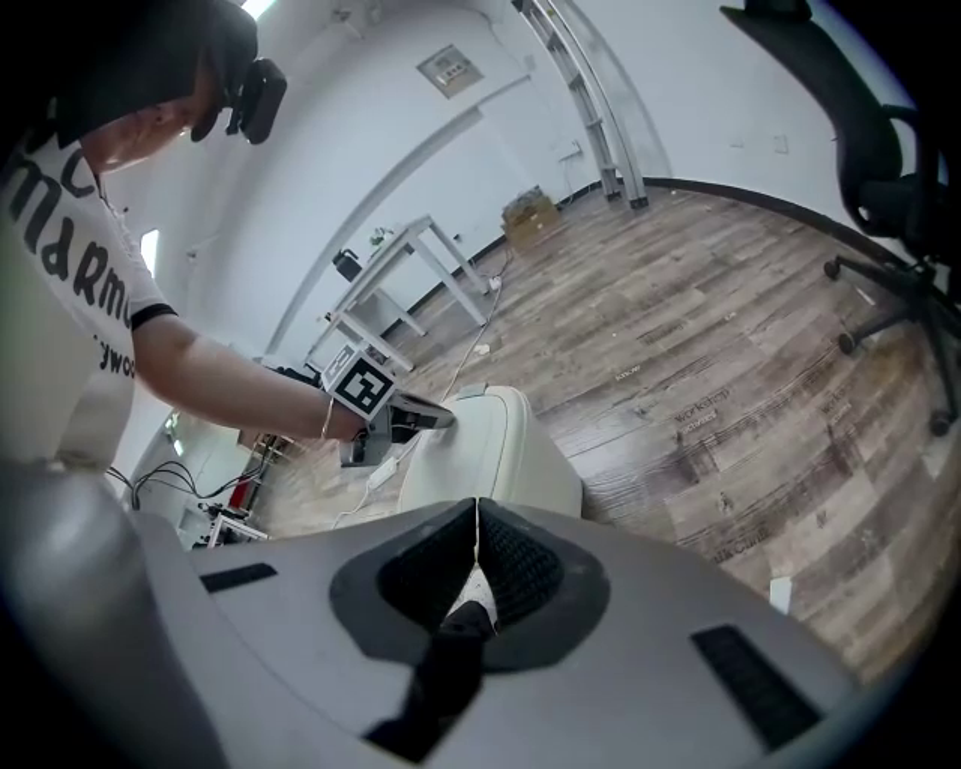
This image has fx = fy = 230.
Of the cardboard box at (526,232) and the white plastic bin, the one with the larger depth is the cardboard box.
